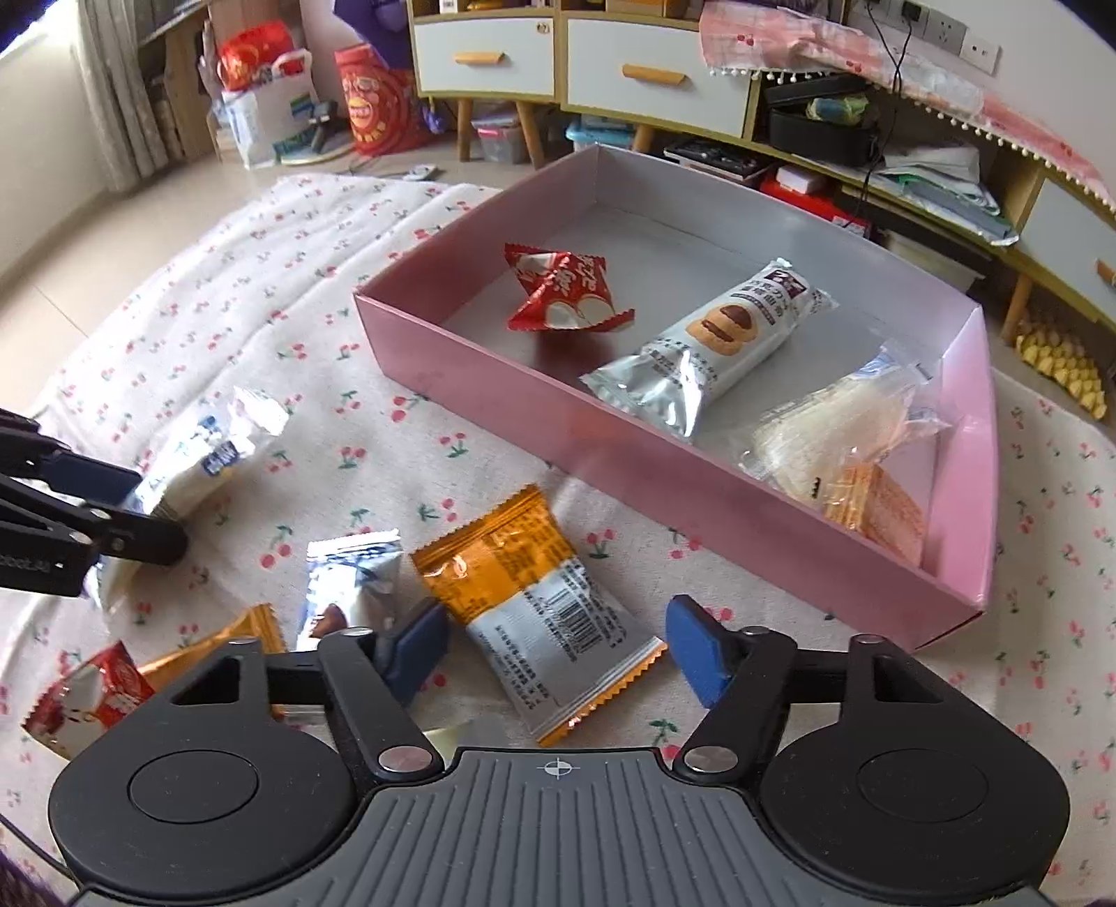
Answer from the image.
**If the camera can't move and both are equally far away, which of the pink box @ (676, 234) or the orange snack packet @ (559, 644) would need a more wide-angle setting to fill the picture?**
the pink box

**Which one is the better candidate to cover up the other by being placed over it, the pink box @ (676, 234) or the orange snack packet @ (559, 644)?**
the pink box

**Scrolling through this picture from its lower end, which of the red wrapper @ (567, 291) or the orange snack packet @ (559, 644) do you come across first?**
the orange snack packet

